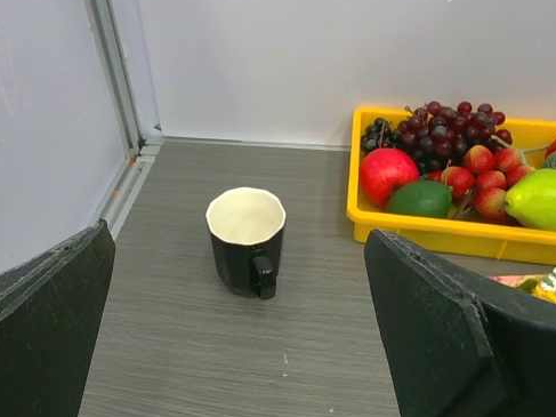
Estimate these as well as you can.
What's the distance to the black cup from the camera position in m? Just the number. 0.506
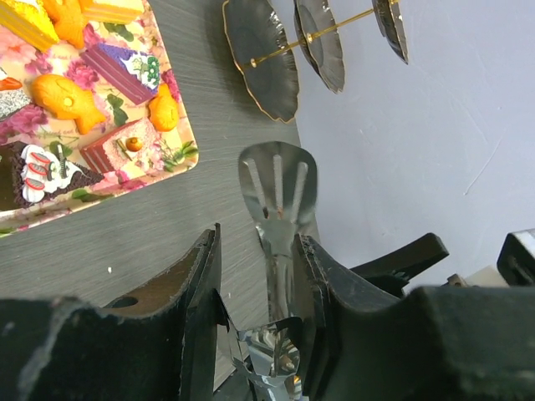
What's the distance to the orange fish-shaped pastry @ [56, 93] from the camera position in m? Just the number. 0.269
